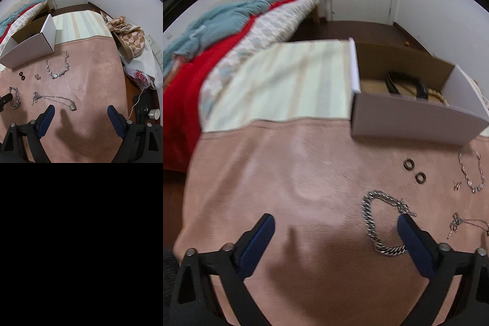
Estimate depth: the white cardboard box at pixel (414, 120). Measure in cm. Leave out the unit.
13.4
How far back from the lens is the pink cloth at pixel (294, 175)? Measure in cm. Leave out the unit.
16.4
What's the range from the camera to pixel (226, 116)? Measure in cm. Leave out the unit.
20.6
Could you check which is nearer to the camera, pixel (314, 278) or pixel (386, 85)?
pixel (314, 278)
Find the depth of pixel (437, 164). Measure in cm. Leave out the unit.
15.7
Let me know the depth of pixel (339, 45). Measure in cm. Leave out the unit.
26.4
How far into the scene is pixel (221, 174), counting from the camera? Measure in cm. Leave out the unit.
16.7
